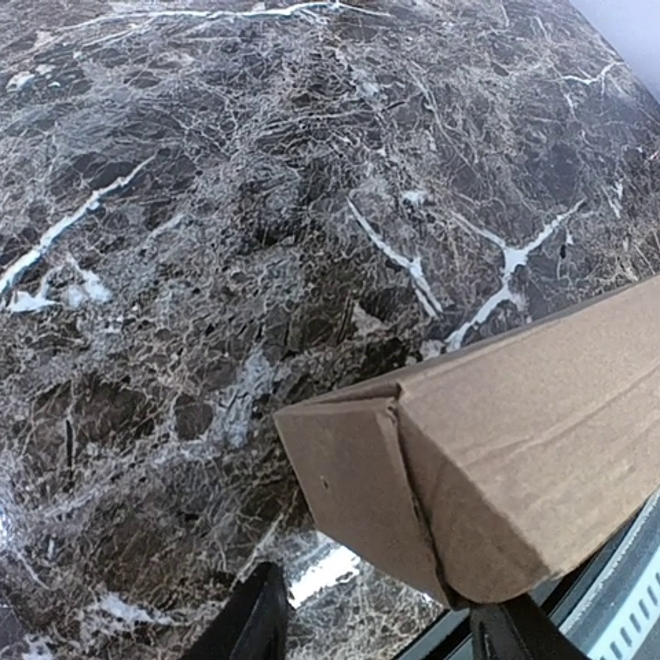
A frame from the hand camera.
(1) Before approaching the cardboard at (476, 470), how far must I move horizontally and vertically to be lined up in millimetres? A rough figure will do.
Solution: 17 right, 31 up
